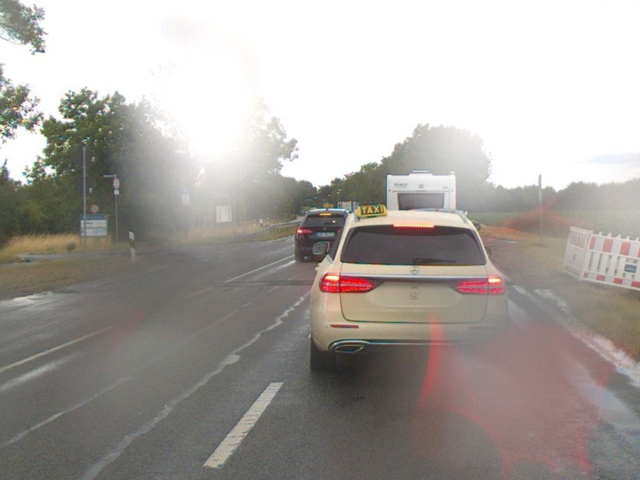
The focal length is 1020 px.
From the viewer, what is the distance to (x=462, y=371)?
8.55m

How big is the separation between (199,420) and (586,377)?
143 inches

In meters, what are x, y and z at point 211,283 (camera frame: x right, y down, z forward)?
(-2.29, 0.87, 22.13)

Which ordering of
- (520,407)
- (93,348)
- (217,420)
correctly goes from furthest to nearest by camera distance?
(93,348) → (520,407) → (217,420)

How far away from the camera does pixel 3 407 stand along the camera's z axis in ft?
26.9

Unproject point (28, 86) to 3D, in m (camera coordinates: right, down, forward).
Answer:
(-9.55, -4.83, 34.51)

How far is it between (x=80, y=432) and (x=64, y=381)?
2431 millimetres

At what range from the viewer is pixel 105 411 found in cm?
800

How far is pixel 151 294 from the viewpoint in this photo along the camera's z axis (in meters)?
18.9

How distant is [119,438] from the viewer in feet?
22.9

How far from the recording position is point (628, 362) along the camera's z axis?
998 centimetres

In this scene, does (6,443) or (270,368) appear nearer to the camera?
(6,443)

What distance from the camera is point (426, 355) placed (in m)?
8.58

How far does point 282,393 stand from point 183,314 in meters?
7.13

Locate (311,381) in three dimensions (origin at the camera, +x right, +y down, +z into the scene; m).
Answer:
(-0.07, 1.19, 9.05)

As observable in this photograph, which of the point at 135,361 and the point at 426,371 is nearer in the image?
the point at 426,371

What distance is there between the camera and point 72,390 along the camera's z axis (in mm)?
8921

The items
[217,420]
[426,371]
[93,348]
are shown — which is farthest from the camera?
[93,348]

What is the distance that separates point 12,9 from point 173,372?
22.0 m

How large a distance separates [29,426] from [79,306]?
10.1 metres

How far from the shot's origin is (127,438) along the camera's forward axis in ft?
22.8

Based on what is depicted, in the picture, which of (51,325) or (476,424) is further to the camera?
(51,325)

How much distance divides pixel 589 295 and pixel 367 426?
9.16m
